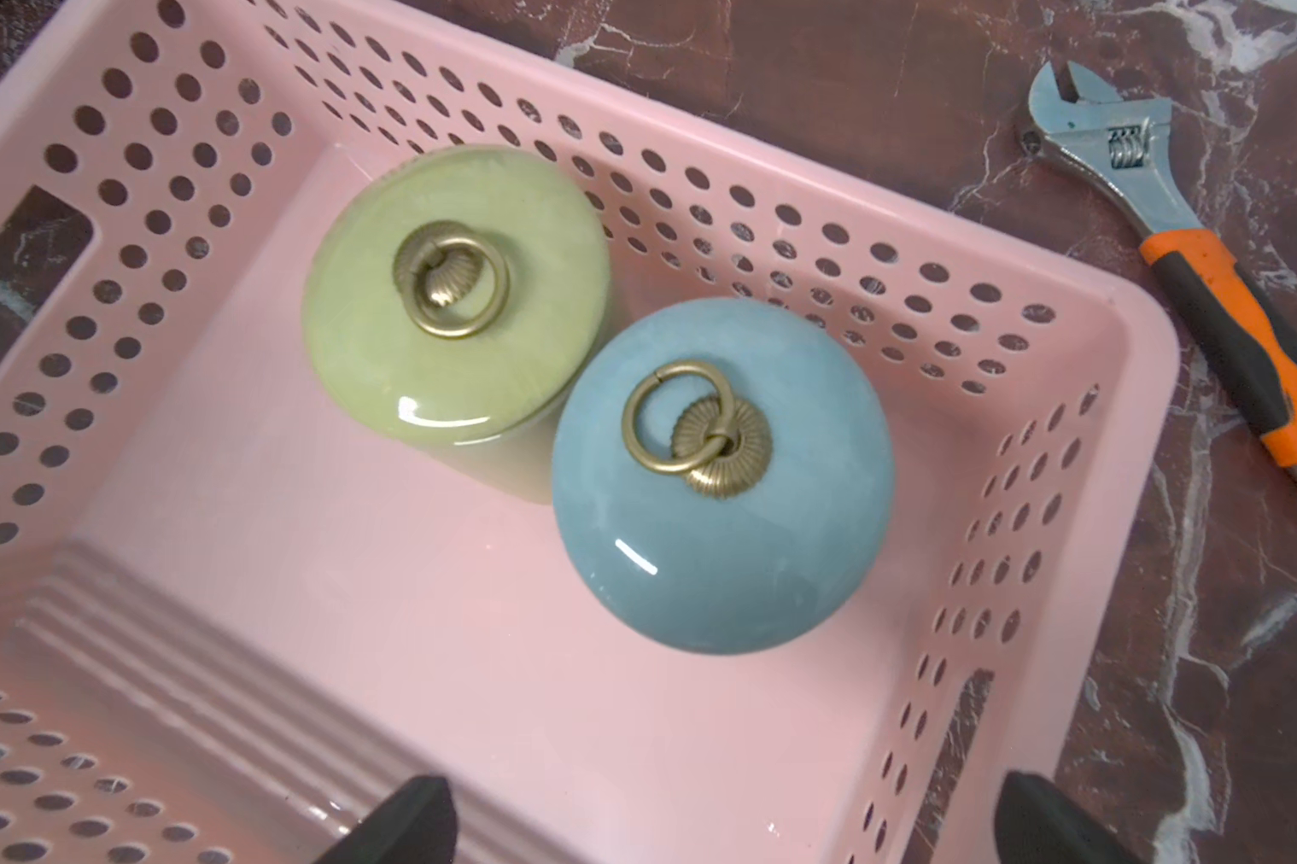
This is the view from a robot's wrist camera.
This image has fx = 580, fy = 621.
In an upside-down mirrored copy of this picture, flipped only top to bottom, which half holds the part of the pink basket @ x=260, y=620: left or right?
Left.

Would rotating the camera to the left push the pink basket @ x=260, y=620 further from the centre of view?
No.

